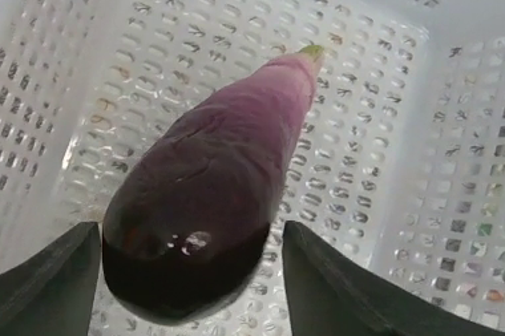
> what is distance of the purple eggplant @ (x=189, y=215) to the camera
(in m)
0.125m, roughly.
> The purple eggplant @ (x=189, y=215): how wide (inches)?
Approximately 1.5in.
